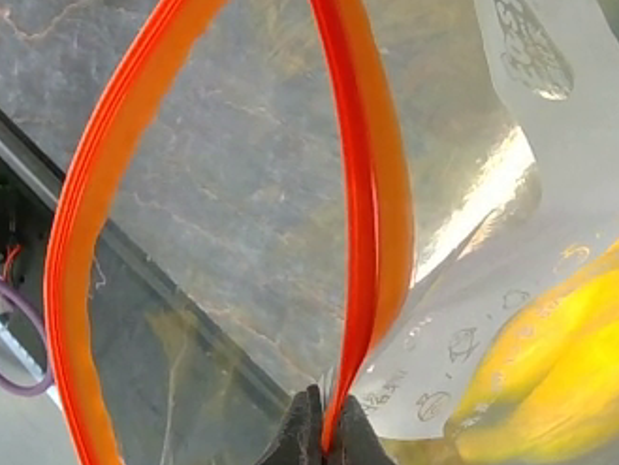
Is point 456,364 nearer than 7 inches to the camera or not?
No
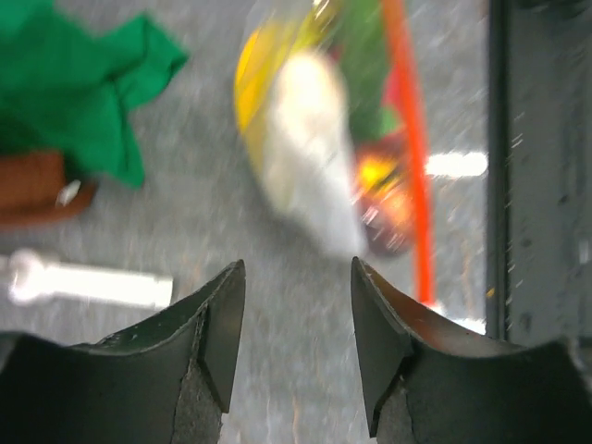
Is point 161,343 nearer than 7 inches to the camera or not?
Yes
